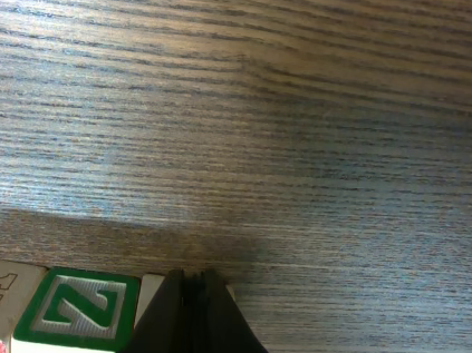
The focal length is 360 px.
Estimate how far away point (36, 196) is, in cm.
10.9
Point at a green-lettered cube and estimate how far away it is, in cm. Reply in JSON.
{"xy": [76, 322], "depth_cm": 9.7}
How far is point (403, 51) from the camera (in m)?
0.097
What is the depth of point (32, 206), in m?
0.110
